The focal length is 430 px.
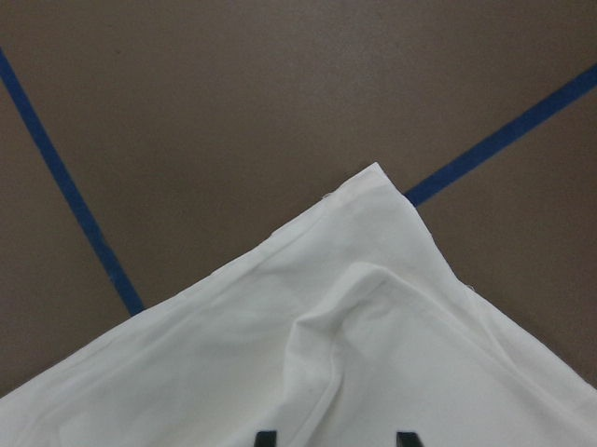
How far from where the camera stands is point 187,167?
25.4 centimetres

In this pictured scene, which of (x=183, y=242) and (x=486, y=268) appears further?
(x=183, y=242)

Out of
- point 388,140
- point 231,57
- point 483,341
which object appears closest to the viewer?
point 483,341

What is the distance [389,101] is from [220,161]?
102 mm

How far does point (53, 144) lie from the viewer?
27.1 cm

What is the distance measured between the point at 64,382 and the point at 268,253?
13.9 centimetres

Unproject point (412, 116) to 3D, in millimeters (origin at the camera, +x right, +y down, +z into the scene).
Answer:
(62, -58, 237)

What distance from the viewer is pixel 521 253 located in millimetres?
219

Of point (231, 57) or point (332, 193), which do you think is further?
point (231, 57)

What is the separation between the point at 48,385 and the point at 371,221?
0.206m

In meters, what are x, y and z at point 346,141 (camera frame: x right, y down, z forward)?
(0.026, -0.045, 0.241)

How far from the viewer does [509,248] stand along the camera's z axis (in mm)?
220

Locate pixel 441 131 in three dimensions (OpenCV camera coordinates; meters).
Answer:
(0.077, -0.049, 0.234)

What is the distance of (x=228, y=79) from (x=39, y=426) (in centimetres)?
22.8

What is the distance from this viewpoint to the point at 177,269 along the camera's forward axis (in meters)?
0.246

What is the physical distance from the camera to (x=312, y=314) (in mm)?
230

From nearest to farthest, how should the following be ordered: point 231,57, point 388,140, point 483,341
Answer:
1. point 483,341
2. point 388,140
3. point 231,57

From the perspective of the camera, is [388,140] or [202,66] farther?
[202,66]

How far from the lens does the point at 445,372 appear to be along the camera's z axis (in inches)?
8.49

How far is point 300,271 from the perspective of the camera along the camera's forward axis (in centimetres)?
23.3

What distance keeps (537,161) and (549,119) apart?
24 mm

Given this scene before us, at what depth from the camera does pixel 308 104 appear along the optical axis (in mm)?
247

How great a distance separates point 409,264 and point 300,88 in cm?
11.7
